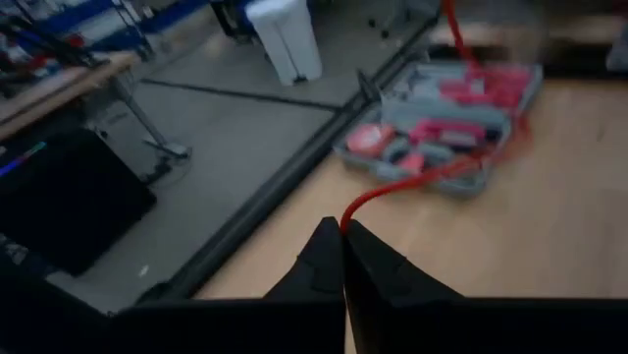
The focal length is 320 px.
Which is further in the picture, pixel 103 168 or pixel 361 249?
pixel 103 168

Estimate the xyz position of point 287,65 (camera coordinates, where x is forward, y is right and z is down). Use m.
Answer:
(2.561, -0.234, -0.921)

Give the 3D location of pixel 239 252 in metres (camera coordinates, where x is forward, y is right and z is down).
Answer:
(0.413, -0.099, 0.094)

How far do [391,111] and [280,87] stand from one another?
2394 millimetres

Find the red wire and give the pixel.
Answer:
(349, 212)

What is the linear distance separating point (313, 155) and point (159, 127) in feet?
9.643

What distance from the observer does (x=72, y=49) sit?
81.55 inches

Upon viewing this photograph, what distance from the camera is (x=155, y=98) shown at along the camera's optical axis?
11.879ft

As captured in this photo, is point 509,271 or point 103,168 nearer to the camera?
point 509,271

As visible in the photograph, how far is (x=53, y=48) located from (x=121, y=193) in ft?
3.763

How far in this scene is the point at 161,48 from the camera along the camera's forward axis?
15.437 ft

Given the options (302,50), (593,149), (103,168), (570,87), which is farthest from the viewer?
(302,50)

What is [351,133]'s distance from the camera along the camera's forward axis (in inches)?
18.88

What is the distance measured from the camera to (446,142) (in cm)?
40.4

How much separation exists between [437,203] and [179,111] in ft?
10.403

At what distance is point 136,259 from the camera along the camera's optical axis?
1.728 m

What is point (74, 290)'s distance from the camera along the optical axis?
1.703 m

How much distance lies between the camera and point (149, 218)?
1.963 metres
